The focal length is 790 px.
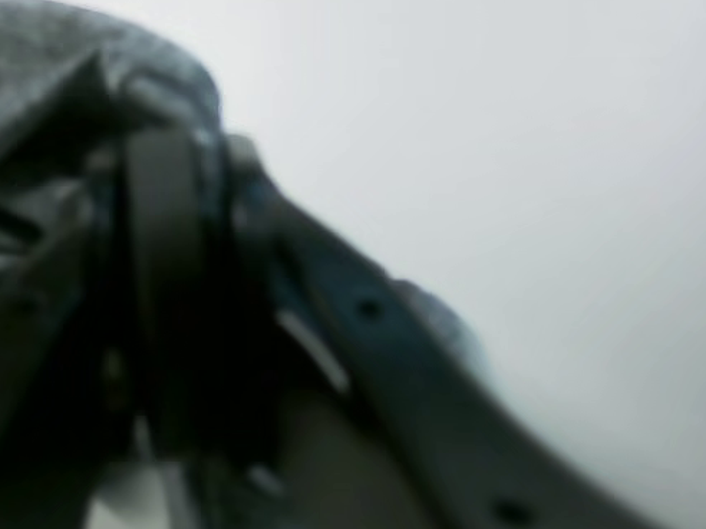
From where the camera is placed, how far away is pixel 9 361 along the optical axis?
2.79 inches

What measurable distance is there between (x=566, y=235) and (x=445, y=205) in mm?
30

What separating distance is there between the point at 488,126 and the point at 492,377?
0.217 ft

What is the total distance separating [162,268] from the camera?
9.3 cm

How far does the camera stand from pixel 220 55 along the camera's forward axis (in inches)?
8.91

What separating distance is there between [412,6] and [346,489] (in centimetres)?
17.8

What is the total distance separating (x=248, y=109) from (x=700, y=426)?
137 mm

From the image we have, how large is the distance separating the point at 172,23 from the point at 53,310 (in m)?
0.171

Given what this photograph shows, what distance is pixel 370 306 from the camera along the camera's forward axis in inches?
3.42

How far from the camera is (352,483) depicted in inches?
3.06

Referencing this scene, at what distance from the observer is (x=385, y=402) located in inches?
2.84

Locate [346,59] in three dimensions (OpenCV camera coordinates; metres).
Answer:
(-0.003, -0.058, 0.225)

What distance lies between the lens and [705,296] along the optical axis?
0.678 ft

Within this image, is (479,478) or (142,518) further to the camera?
(142,518)

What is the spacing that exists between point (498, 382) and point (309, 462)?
0.396ft

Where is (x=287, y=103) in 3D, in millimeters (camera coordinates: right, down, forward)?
(-19, -45, 222)

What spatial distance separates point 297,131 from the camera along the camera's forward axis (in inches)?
8.63

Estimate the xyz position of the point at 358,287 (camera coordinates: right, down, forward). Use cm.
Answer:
(0.0, 0.2, 8.9)

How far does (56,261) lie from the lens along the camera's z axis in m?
0.087
